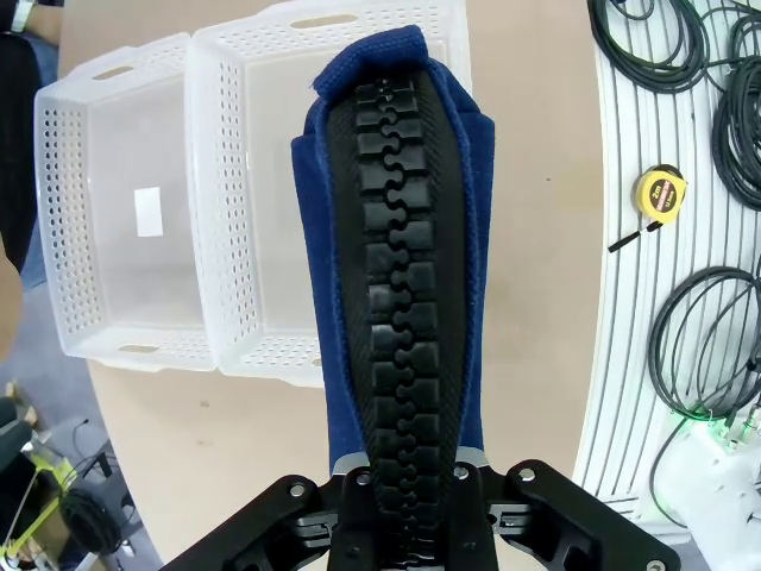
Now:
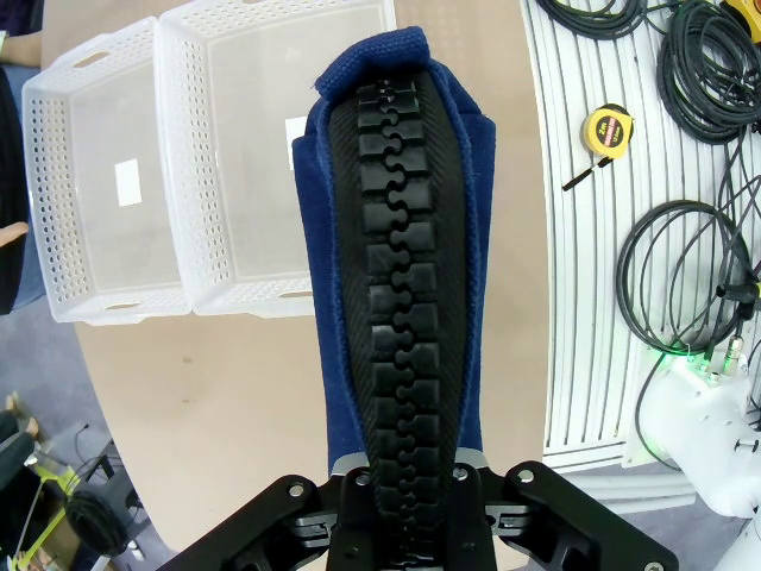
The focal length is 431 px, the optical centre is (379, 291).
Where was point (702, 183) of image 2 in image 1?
[743, 251]
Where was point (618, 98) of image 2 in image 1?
[673, 158]
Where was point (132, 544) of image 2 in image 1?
[125, 542]
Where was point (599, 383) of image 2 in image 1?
[620, 443]
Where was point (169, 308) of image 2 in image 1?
[191, 362]
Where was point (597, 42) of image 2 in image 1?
[657, 96]
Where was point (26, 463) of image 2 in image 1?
[22, 449]
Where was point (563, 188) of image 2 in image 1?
[608, 249]
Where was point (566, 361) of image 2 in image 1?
[590, 420]
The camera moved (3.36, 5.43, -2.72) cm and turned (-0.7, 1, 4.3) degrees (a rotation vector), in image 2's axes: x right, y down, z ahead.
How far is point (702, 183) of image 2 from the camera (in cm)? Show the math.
Same point in image 1: (743, 251)
Lens distortion: too large to triangulate
Depth by eye: about 48.4 cm
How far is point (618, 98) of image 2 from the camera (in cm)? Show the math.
Same point in image 1: (673, 158)
Lens distortion: too large to triangulate
Depth by eye: about 47.3 cm
